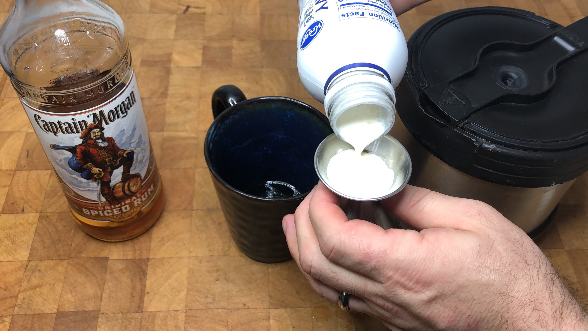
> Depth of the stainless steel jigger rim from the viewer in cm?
The stainless steel jigger rim sits about 32.3 centimetres away.
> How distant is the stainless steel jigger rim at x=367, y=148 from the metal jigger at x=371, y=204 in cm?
3.0 centimetres or so.
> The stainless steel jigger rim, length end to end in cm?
I'd put the stainless steel jigger rim at 4.8 centimetres.
